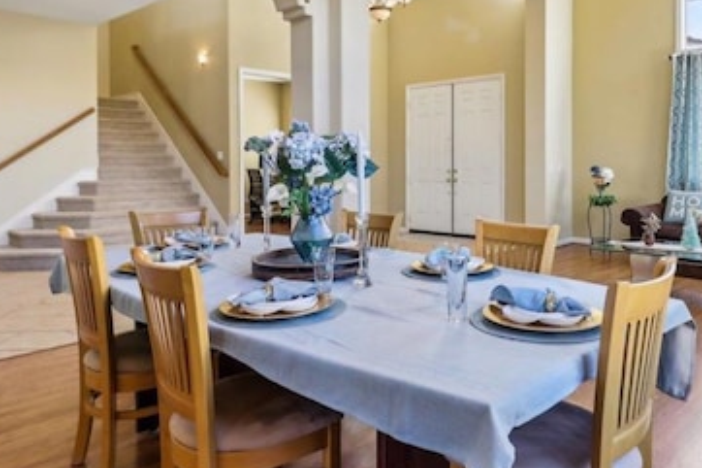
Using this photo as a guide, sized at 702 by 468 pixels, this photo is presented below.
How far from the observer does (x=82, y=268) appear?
2.20m

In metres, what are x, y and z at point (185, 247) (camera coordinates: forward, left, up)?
(2.61, 0.69, -0.05)

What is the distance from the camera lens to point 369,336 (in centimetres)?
158

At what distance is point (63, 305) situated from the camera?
200 inches

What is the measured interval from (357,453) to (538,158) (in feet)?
18.0

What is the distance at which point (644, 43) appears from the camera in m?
6.77

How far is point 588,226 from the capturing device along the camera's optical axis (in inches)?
296

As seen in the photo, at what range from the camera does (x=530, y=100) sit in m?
7.21

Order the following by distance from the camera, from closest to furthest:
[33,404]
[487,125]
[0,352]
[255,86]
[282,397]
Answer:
[282,397] → [33,404] → [0,352] → [487,125] → [255,86]

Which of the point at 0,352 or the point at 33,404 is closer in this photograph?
the point at 33,404

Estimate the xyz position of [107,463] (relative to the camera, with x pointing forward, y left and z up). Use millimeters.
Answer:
(2219, 817, -767)

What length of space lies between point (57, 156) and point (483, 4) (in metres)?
5.88

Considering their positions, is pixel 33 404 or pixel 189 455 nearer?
pixel 189 455

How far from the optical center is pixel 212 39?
8129 millimetres

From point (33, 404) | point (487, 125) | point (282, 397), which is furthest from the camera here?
point (487, 125)

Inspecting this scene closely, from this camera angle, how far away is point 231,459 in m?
1.68

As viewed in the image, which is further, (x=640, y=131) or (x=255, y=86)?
(x=255, y=86)

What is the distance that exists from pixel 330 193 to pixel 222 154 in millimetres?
6182

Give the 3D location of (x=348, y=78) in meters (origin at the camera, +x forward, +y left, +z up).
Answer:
(4.76, 0.01, 1.26)

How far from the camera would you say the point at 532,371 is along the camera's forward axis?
4.29 feet

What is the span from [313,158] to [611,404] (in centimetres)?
122

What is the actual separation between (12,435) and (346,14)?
350 centimetres

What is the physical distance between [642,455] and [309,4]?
3.98 m
